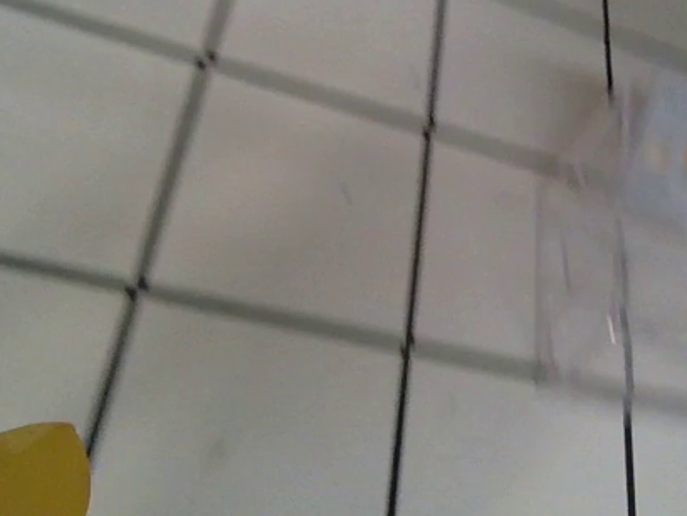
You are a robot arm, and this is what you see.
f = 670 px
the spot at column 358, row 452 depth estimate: 23.6 cm
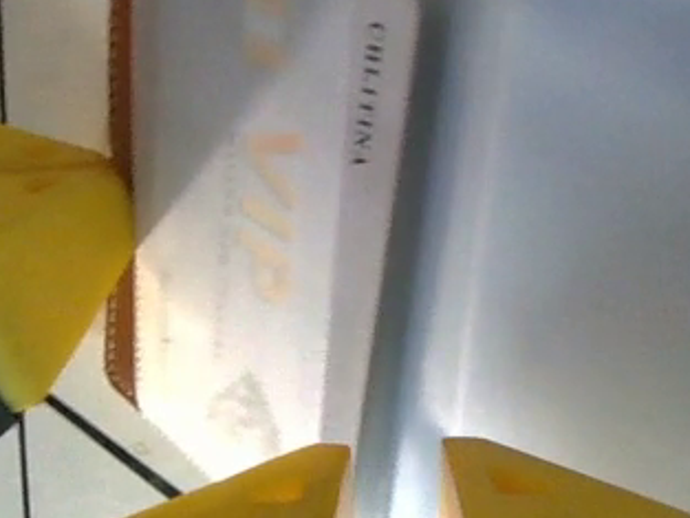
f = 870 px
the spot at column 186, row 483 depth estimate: 17.6 cm
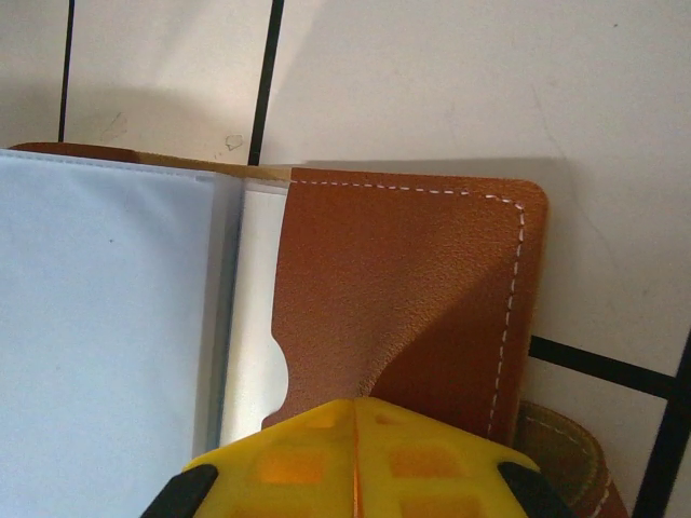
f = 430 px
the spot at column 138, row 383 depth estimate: 11.6 cm
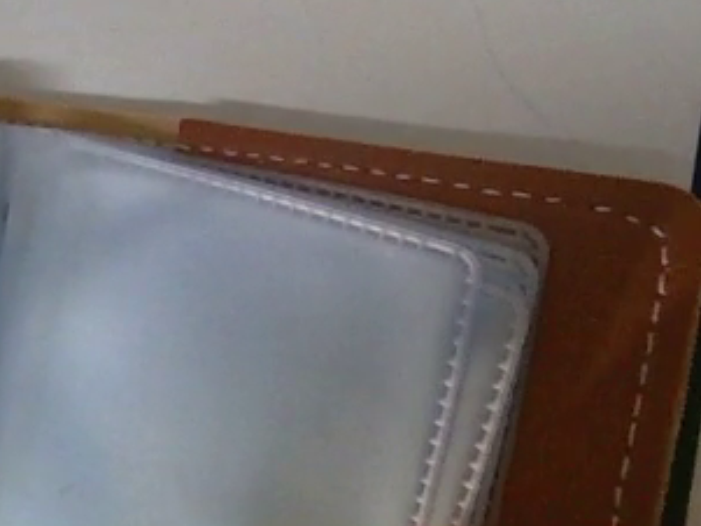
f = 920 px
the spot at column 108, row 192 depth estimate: 10.4 cm
